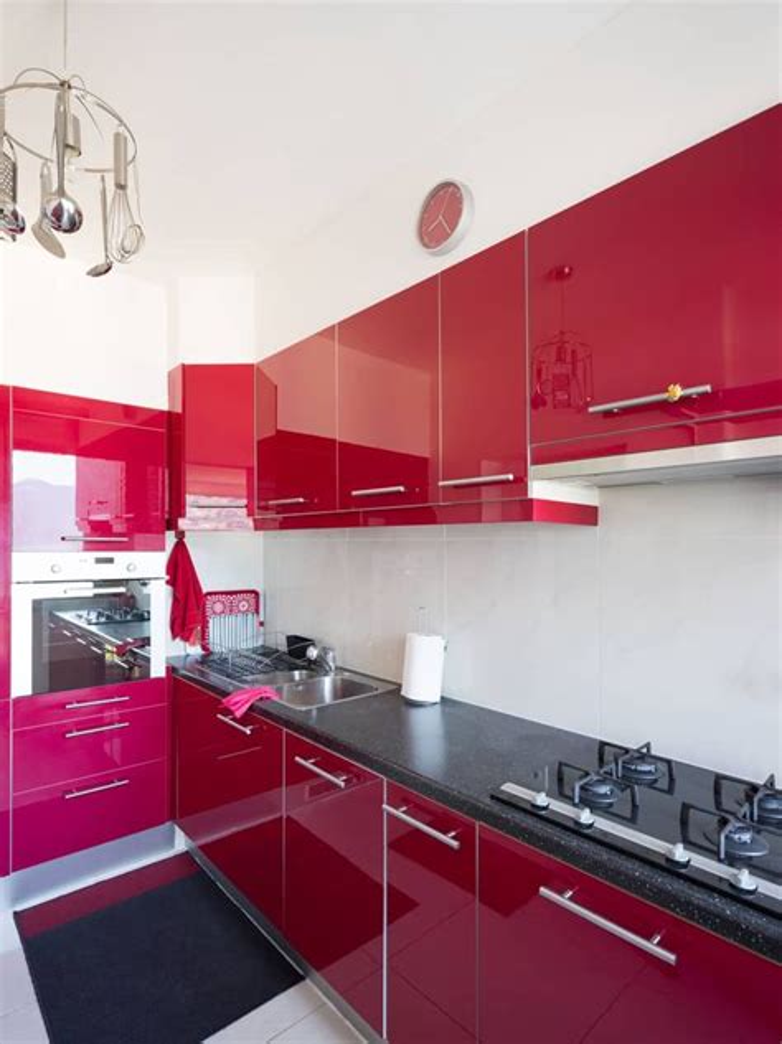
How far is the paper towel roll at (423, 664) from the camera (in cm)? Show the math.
Edges: (426, 634), (420, 705)
Actual span ≈ 24.1 cm
Span in the image = √((426 - 420)² + (705 - 634)²) = 71 px
Focal length ≈ 570 px
Depth = focal length · actual span / span in the image = 570 · 24.1 / 71 = 193.5 cm
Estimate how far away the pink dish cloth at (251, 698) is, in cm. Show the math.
Edges: (226, 710), (272, 687)
Actual span ≈ 17.8 cm
Span in the image = √((272 - 226)² + (710 - 687)²) = 51 px
Depth = focal length · actual span / span in the image = 570 · 17.8 / 51 = 198.9 cm
